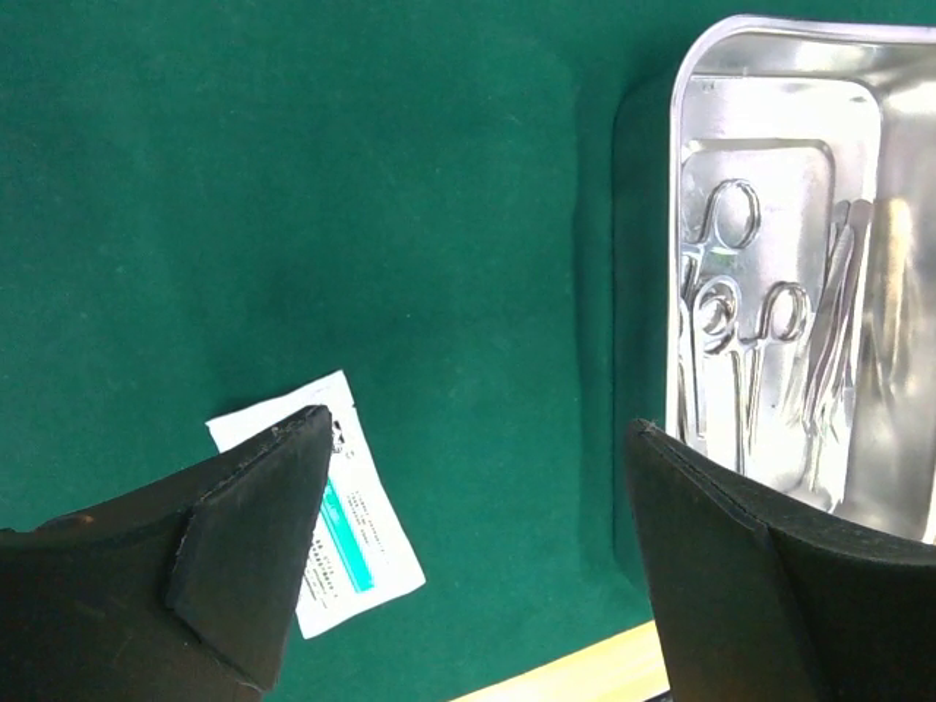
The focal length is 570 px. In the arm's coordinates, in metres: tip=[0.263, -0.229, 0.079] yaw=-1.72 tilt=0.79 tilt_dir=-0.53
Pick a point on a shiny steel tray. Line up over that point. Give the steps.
Shiny steel tray: pixel (800, 383)
Spot straight below the gripper: (416, 381)
Gap right in the picture ≈ 0.193 m
Gap up in the picture ≈ -0.011 m
Picture right, in the arm's axes = (cos(yaw), sin(yaw)) = (cos(-1.72), sin(-1.72)) = (-0.149, -0.989)
Picture up, in the arm's axes = (-sin(yaw), cos(yaw)) = (0.989, -0.149)
Move = gap right × picture right + gap up × picture up = 0.193 × (-0.149, -0.989) + (-0.011) × (0.989, -0.149) = (-0.040, -0.189) m
Goal = tip + move = (0.263, -0.229) + (-0.040, -0.189) = (0.223, -0.418) m
Length of the move = √((-0.040)² + (-0.189)²) = 0.193 m
Already lined up (within 0.02 m)? 0.193 ≥ 0.02, so no
